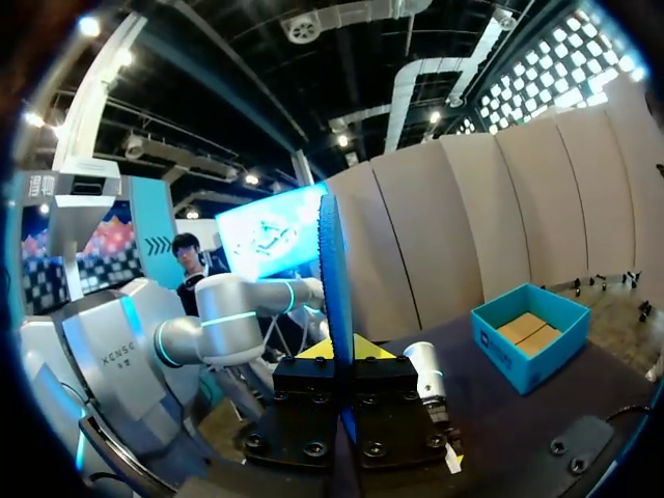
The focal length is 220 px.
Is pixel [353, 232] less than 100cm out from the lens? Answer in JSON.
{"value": false}
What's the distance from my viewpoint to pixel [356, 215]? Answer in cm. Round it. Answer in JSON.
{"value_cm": 199}
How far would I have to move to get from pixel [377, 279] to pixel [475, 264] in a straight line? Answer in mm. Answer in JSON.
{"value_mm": 940}
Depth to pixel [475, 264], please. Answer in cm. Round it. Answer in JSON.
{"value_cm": 172}
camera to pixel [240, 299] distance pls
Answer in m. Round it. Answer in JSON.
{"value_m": 0.38}
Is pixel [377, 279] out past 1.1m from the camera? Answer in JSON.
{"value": true}
